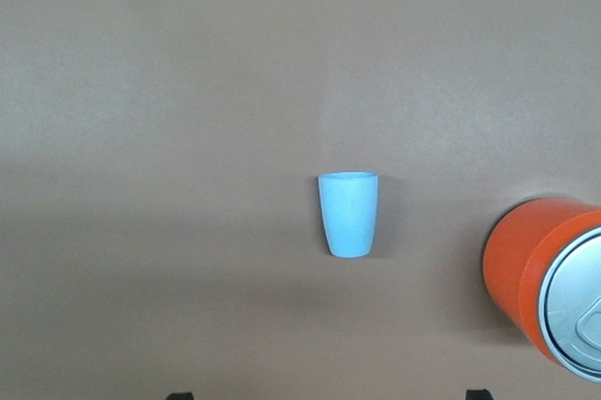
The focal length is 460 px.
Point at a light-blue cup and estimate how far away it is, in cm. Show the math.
Position in the image: (347, 192)
Opposite edges: (322, 214), (375, 214)
Size in the image = 375 - 322 = 53 px
True size ≈ 7.0 cm
Distance from the camera = focal length · true size / size in the image = 460 · 7.0 / 53 = 60.8 cm
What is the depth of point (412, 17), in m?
0.60
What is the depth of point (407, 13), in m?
0.60
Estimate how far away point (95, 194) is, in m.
0.65
